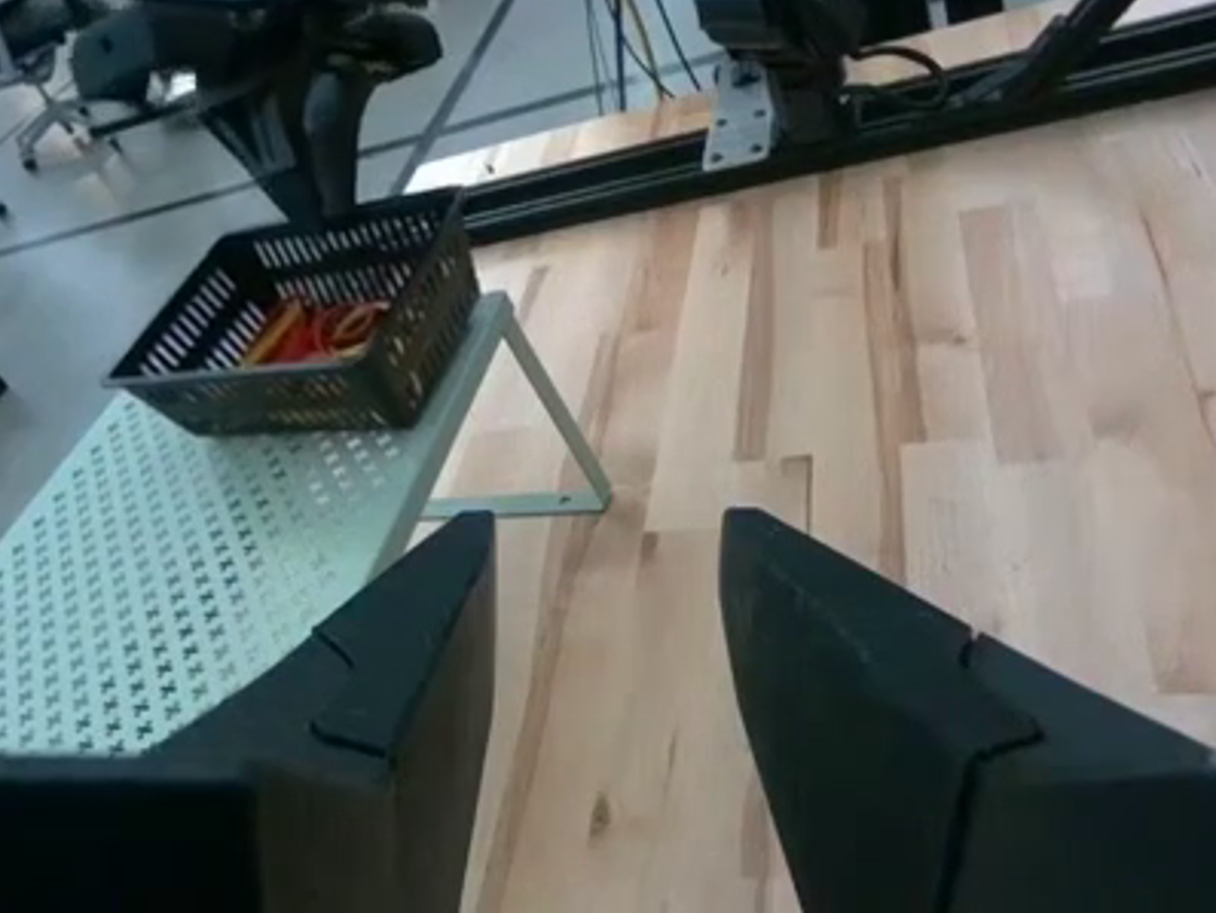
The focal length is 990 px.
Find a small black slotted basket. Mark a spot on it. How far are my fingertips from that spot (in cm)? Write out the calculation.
Where the fingertips would meet: at (614, 545), depth ≈ 11.0 cm
Small black slotted basket: at (386, 254), depth ≈ 47.2 cm
Ahead = object depth − fingertip depth = 47.2 − 11.0 = 36.2 cm
Right of the fingertips ≈ -7.5 cm
Down from the fingertips ≈ -7.5 cm
Straight-line distance = √(ahead² + right² + down²) = √(36.2² + (-7.5)² + (-7.5)²) = 37.7 cm
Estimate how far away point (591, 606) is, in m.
0.510
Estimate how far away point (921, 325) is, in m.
0.573
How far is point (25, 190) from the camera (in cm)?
504.0
